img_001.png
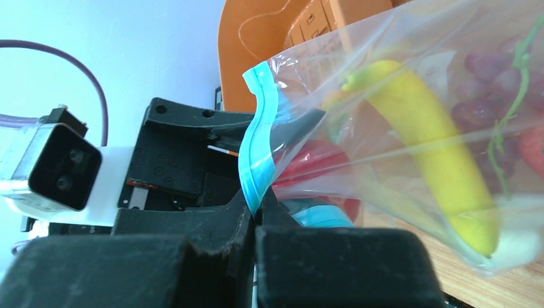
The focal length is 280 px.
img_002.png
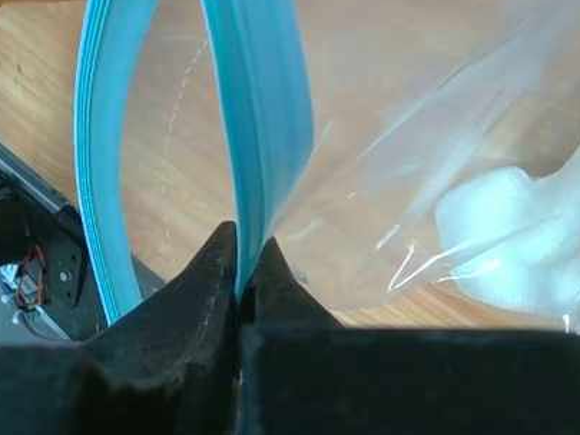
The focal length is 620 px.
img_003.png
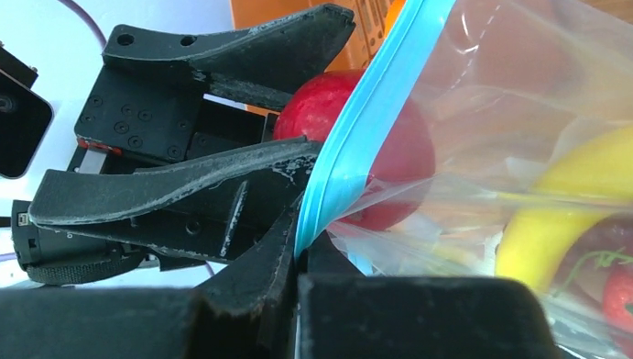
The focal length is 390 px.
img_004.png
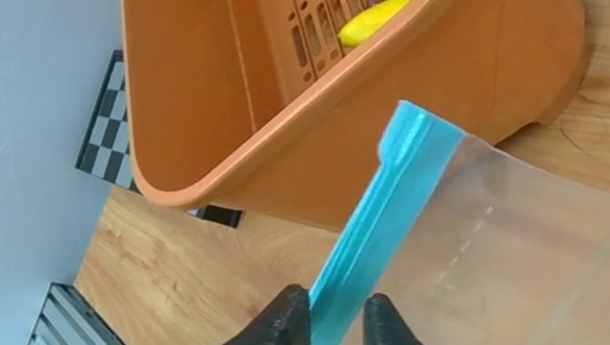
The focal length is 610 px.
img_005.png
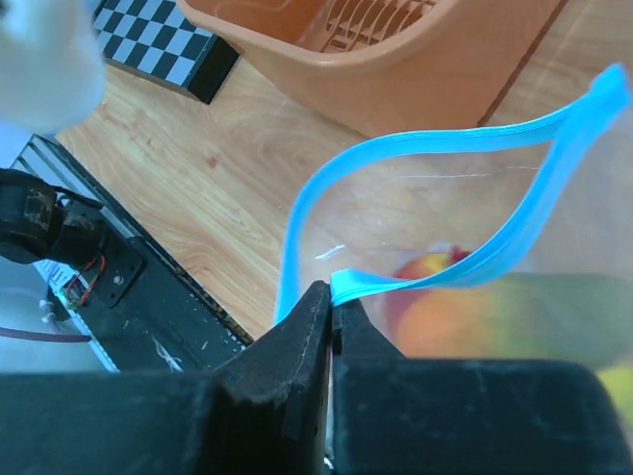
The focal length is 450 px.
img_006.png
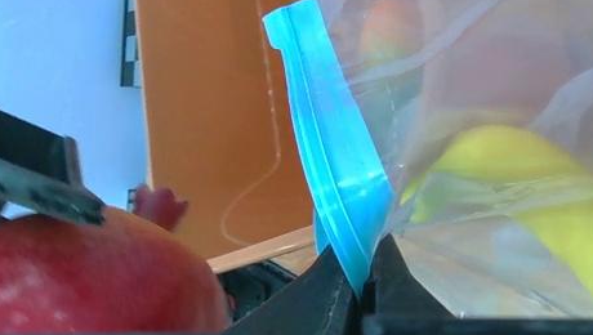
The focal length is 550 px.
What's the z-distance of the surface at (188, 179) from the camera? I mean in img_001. The surface at (188, 179) is at a depth of 19.3 cm.
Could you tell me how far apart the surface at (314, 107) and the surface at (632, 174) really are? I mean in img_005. The straight-line distance between the surface at (314, 107) and the surface at (632, 174) is 27.4 cm.
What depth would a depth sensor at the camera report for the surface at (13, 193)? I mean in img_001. The depth of the surface at (13, 193) is 14.3 cm.
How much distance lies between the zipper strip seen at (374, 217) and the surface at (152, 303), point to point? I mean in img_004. The zipper strip seen at (374, 217) and the surface at (152, 303) sit about 54.3 cm from each other.
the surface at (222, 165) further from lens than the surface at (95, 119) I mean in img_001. no
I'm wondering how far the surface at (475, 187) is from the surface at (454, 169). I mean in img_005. Straight-line distance, the surface at (454, 169) to the surface at (475, 187): 2.7 cm.
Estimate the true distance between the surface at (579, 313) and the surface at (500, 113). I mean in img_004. The vector from the surface at (579, 313) to the surface at (500, 113) has a length of 12.3 cm.
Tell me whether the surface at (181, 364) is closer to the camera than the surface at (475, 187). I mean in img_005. no
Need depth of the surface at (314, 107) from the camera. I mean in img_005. The photo places the surface at (314, 107) at a depth of 42.8 cm.
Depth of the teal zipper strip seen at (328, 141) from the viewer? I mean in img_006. The camera sees the teal zipper strip seen at (328, 141) at a depth of 11.7 cm.
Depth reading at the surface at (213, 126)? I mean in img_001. Along the camera's viewing axis, the surface at (213, 126) is 18.7 cm out.
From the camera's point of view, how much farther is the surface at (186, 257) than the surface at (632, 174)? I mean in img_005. Seen from the camera, the surface at (186, 257) lies further off than the surface at (632, 174) by about 20.2 cm.
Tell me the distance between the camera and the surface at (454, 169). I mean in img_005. The surface at (454, 169) appears at a camera distance of 38.8 cm.
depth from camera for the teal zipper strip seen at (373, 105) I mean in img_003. In camera coordinates, the teal zipper strip seen at (373, 105) has a depth of 11.9 cm.
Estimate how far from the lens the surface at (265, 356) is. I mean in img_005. The depth of the surface at (265, 356) is 9.0 cm.
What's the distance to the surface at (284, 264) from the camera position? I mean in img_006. The surface at (284, 264) appears at a camera distance of 57.7 cm.
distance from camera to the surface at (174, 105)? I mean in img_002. The depth at the surface at (174, 105) is 43.2 cm.
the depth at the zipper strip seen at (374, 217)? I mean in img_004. The zipper strip seen at (374, 217) sits 14.5 cm from the camera.
